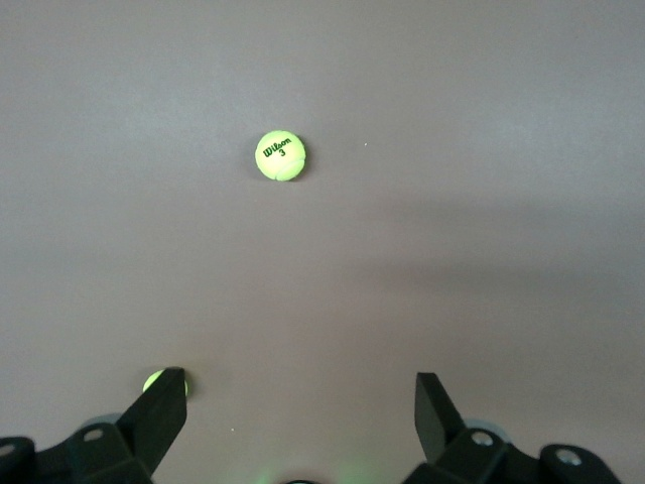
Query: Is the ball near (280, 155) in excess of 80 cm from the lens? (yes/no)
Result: No.
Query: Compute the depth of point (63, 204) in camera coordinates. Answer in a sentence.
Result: Point (63, 204) lies at roughly 59.9 cm from the camera.
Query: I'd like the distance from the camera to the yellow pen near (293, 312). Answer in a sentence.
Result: I can't spot any yellow pen.
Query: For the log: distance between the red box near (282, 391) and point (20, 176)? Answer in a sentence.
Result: I can't find the red box in this picture.
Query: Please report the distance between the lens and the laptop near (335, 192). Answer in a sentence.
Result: I can't find the laptop in this picture.
